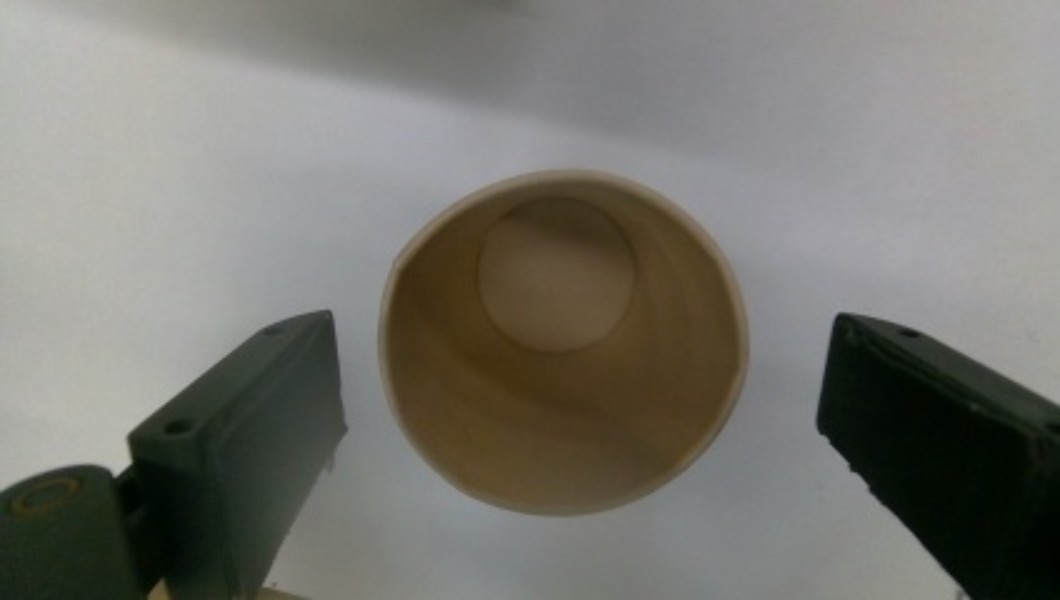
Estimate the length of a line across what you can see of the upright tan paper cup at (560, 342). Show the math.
True size ≈ 7.2 cm
Opposite edges: (384, 356), (743, 328)
Size in pixels = sqrt((743 - 384)^2 + (356 - 328)^2) = 360 px
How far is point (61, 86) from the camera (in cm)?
17.8
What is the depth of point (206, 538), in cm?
6.0
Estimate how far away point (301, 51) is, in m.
0.173
